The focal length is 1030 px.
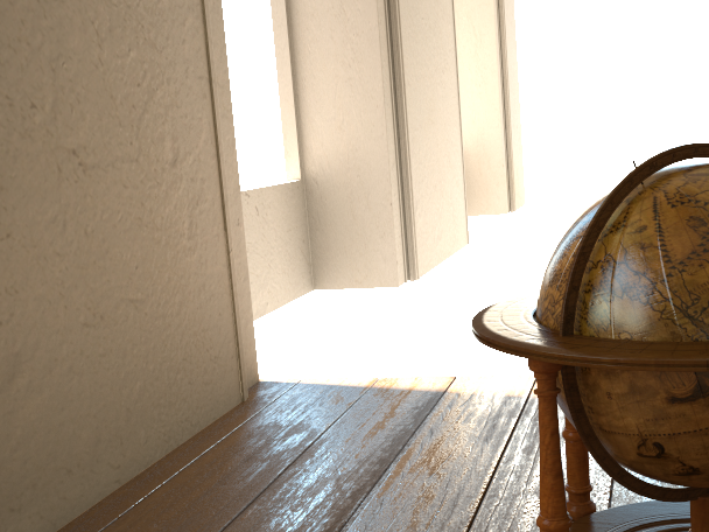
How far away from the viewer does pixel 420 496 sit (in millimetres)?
4370

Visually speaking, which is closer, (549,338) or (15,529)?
(549,338)

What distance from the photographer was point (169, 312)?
5414 millimetres

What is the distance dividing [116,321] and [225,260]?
1.33 metres

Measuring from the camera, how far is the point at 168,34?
5.56 m

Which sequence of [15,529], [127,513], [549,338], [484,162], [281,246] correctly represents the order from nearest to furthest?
1. [549,338]
2. [15,529]
3. [127,513]
4. [281,246]
5. [484,162]

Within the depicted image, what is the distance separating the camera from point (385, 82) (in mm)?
10267

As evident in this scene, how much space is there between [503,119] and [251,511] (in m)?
14.4

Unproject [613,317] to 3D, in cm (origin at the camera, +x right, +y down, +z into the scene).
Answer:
(65, 13, 258)

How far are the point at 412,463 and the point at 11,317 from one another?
1.91 m

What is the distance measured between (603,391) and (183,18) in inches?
152

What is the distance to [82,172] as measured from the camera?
4.67m

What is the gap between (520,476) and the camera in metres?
4.52

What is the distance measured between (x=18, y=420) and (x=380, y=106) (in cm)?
667

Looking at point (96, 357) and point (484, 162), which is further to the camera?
point (484, 162)

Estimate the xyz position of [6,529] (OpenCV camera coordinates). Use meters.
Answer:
(-1.35, 1.02, 4.02)

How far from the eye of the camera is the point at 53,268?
4.41 metres

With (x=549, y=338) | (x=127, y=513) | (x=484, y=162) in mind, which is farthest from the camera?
(x=484, y=162)

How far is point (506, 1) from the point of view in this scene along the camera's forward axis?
60.1ft

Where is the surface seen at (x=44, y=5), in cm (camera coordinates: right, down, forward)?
(-131, -110, 446)

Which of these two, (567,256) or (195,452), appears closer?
(567,256)

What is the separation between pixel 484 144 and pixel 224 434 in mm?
12967

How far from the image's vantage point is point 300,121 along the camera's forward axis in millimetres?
10473
